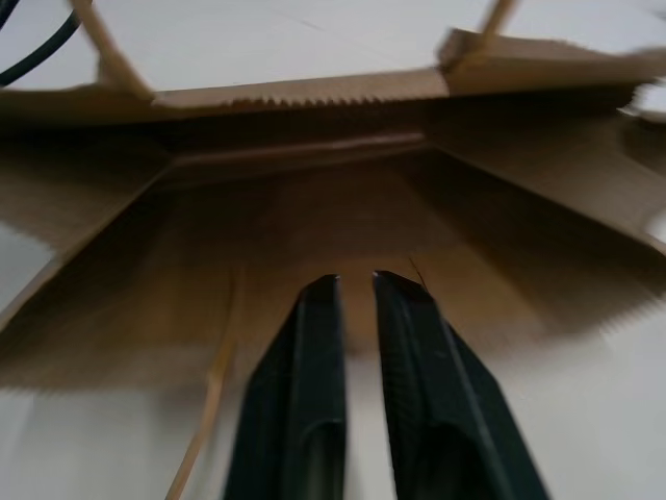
> How far off is point (x=424, y=353) from point (x=418, y=220)? Report lengths in inches. Tell me briefly.
The direct distance between point (x=418, y=220) and point (x=424, y=353) works out to 4.8 inches.
> Depth to point (x=394, y=466), please. Report lengths in inches. Tell me briefly.
Point (x=394, y=466) is at a depth of 2.6 inches.
> At what distance from the camera does point (x=327, y=146) appear? Report lengths in inches. Tell me briefly.
Looking through the camera, point (x=327, y=146) is about 8.3 inches away.
> What depth does the camera see point (x=418, y=220) at? Report lengths in inches. Tell me briefly.
The z-distance from the camera to point (x=418, y=220) is 7.1 inches.
> Is point (x=424, y=353) nearer than 5 inches to the camera or not?
Yes.
> Point (x=308, y=304) — depth? Report lengths in inches. Tell me briefly.
From where the picture was taken, point (x=308, y=304) is about 3.0 inches away.
> How far into the scene is point (x=507, y=297), counting from the camera? Report lengths in inches. Tell me briefly.
From the lens, point (x=507, y=297) is about 5.6 inches away.
